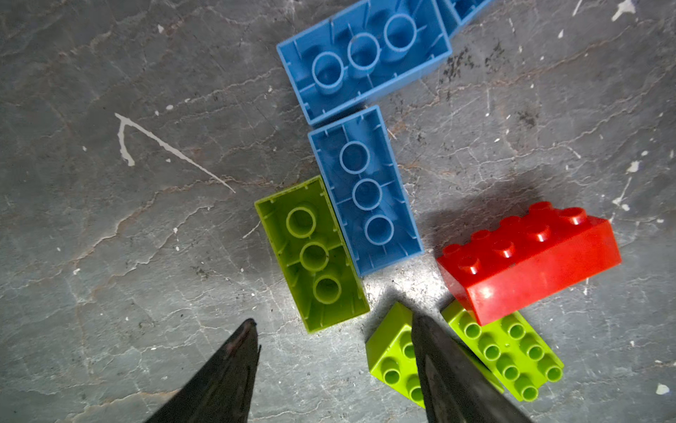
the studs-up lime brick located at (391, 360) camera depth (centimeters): 12
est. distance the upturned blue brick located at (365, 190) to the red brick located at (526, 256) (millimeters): 72
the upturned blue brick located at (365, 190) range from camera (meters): 0.11
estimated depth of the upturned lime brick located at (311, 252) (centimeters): 11
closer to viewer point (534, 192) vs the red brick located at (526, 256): red brick located at (526, 256)
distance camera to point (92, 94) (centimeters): 12
